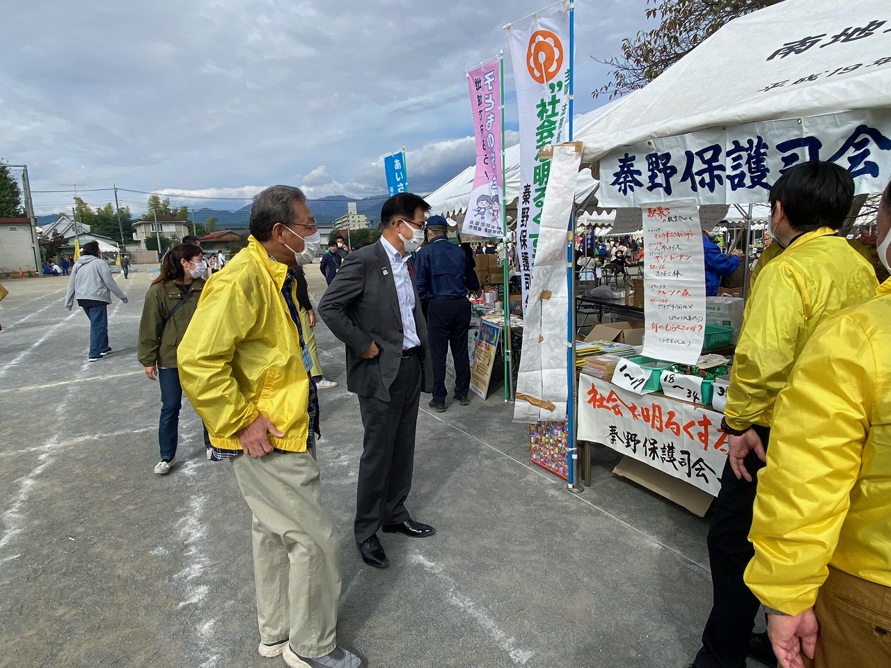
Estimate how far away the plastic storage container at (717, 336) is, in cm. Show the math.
Edge pixels: (704, 336), (732, 336)
Physical size ≈ 19.6 cm
Apparent size = 732 − 704 = 28 px
Focal length ≈ 500 px
Depth = focal length × physical size ÷ apparent size = 500 × 19.6 ÷ 28 = 350.0 cm
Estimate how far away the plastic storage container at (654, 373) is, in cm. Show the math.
Edge pixels: (627, 358), (661, 389)
Physical size ≈ 28.8 cm
Apparent size = √((661 − 627)² + (389 − 358)²) = 46 px
Depth = focal length × physical size ÷ apparent size = 500 × 28.8 ÷ 46 = 313.0 cm
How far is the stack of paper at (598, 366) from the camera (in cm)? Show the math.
Edge pixels: (584, 358), (615, 368)
Physical size ≈ 21.8 cm
Apparent size = √((615 − 584)² + (368 − 358)²) = 33 px
Depth = focal length × physical size ÷ apparent size = 500 × 21.8 ÷ 33 = 330.3 cm
